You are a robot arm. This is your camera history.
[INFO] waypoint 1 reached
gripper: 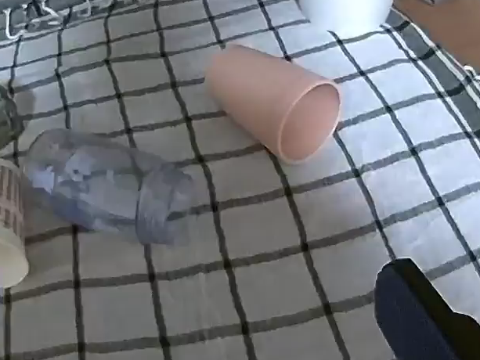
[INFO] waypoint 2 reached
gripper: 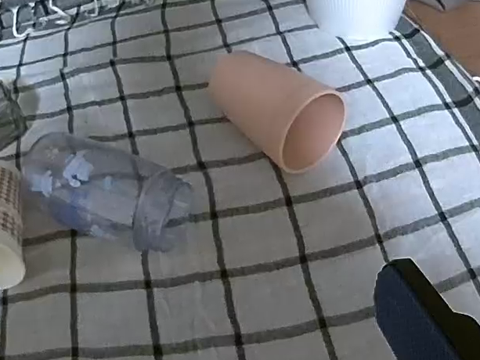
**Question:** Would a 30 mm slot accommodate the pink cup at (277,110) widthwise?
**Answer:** Nope

